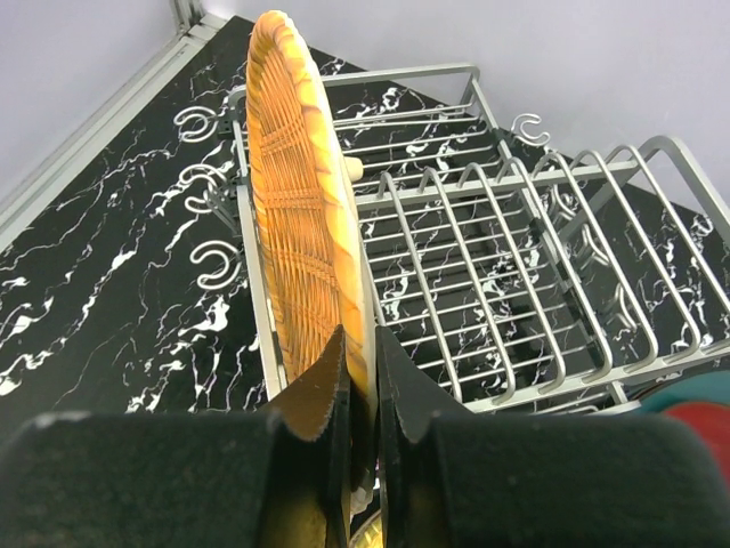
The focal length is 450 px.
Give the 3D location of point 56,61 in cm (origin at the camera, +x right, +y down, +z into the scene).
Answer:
(-37.4, -26.0, 52.7)

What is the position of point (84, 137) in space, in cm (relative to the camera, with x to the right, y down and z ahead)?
(-36.4, -18.1, 56.5)

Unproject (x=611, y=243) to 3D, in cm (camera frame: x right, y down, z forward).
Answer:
(30.6, -4.4, 56.0)

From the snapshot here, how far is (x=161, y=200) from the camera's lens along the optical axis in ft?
1.692

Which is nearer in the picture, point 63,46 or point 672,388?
point 672,388

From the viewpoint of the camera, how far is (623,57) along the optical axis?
47.5 cm

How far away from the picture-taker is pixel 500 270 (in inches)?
20.74

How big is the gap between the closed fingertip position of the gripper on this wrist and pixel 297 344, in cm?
8.7

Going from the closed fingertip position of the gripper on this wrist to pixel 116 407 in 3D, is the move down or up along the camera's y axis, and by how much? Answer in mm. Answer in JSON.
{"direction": "down", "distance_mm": 102}

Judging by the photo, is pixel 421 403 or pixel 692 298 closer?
pixel 421 403

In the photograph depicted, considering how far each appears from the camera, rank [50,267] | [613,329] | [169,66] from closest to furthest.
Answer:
[50,267] < [613,329] < [169,66]

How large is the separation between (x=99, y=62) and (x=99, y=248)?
0.910 ft

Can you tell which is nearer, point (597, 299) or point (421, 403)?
point (421, 403)

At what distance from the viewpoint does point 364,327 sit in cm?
11.0

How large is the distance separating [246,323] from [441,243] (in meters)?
0.241

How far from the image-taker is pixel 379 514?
1.178 feet

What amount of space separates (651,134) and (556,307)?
257mm

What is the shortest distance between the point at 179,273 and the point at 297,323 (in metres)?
0.309

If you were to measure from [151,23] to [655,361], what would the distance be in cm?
73.3

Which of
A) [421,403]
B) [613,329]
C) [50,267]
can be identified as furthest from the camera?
[613,329]

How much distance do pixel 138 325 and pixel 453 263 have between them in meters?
0.340

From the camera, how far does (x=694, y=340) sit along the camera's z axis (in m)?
0.250

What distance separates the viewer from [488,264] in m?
0.529

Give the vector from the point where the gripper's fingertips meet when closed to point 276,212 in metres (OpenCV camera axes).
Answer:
(-0.046, -0.053, 0.080)

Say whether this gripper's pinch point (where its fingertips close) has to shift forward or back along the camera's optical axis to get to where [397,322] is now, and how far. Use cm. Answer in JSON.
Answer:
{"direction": "forward", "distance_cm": 33.2}

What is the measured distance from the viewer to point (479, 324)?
1.616 ft

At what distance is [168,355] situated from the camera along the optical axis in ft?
1.456
